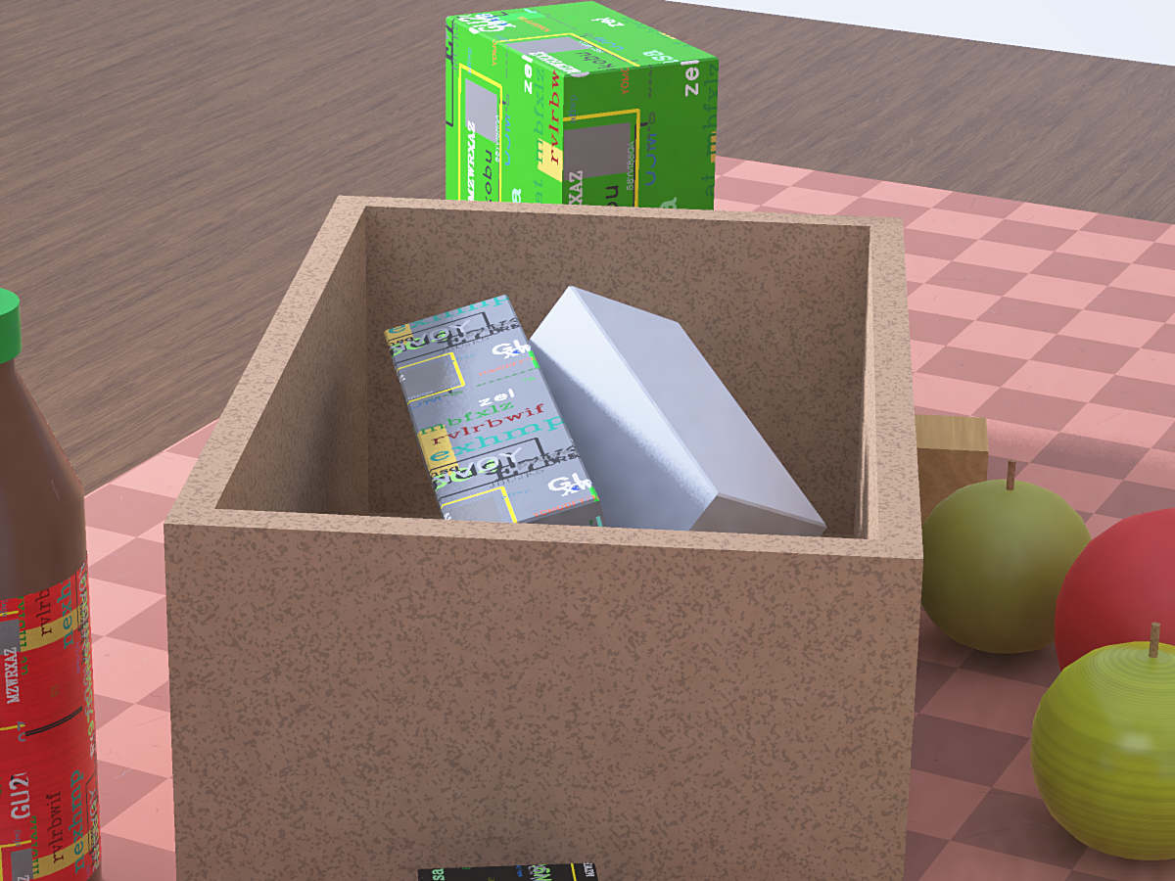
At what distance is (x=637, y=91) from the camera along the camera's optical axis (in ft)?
3.645

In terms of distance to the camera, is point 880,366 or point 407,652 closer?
point 407,652

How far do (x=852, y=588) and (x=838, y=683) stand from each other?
0.028 meters

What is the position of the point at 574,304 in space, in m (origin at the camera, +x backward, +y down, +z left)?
(-0.974, -0.043, 0.004)

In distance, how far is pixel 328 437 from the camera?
1009mm

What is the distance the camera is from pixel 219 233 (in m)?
4.399

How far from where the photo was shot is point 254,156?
4.773m

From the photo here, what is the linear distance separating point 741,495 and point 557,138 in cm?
23.2

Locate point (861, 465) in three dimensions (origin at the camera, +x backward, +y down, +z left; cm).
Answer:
(-103.5, 0.9, -9.3)

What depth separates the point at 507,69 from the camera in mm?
1134

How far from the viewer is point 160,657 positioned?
3.293 ft

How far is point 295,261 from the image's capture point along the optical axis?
4.283m

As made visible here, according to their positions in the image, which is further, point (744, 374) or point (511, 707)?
point (744, 374)

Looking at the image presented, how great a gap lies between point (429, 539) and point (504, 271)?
29.0cm

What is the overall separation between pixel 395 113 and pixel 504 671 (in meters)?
4.265

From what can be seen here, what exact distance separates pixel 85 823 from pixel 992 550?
31.8 cm

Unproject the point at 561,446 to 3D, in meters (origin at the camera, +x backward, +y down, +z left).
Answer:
(-0.898, 0.002, 0.008)

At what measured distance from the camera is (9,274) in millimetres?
4209

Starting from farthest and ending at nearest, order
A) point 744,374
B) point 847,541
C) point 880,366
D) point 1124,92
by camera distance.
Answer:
point 1124,92, point 744,374, point 880,366, point 847,541

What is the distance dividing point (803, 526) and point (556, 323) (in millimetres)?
107

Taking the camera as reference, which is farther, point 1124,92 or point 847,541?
point 1124,92

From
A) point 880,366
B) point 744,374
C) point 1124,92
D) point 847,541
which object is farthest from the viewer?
point 1124,92

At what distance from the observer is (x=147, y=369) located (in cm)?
386.6
